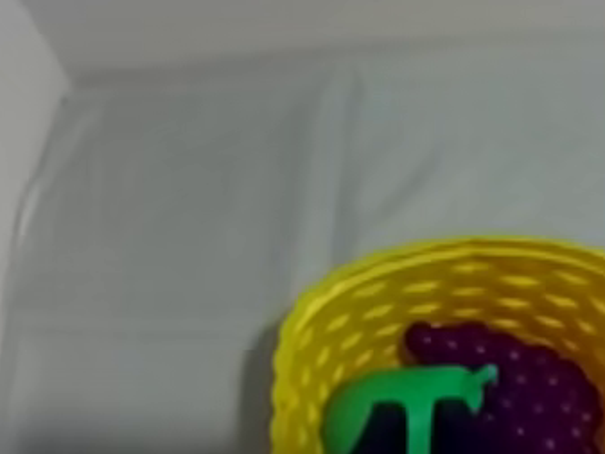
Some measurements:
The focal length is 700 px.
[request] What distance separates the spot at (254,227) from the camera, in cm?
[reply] 46.1 centimeters.
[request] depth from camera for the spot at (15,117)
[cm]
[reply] 51.8 centimeters.
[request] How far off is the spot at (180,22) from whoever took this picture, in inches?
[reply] 20.5 inches.
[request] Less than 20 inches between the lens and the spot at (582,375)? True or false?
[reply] True.
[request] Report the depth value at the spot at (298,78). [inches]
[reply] 20.0 inches.
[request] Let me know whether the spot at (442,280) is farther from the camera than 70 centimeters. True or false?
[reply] False.
